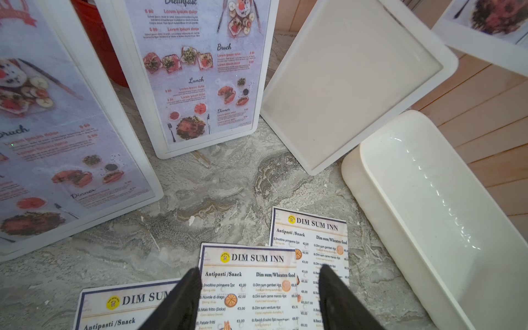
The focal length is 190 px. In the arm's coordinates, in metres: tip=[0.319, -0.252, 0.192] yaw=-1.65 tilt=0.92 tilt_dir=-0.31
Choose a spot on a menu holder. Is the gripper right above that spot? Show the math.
Menu holder: at (193, 48)
Where the gripper would land: (222, 263)
Error right in the image ~ -0.058 m
Error up in the image ~ 0.191 m
Image right, in the arm's axes = (cos(yaw), sin(yaw)) = (cos(-1.65), sin(-1.65)) = (-0.079, -0.997)
Image up, in the arm's axes = (-sin(yaw), cos(yaw)) = (0.997, -0.079)
Move = error right * image right + error up * image up = -0.058 * (-0.079, -0.997) + 0.191 * (0.997, -0.079) = (0.195, 0.043) m
New position = tip + move = (0.319, -0.252) + (0.195, 0.043) = (0.514, -0.209) m
Distance to move = sqrt(0.195**2 + 0.043**2) = 0.200 m
Lined up (within 0.02 m)? 0.200 >= 0.02, so no
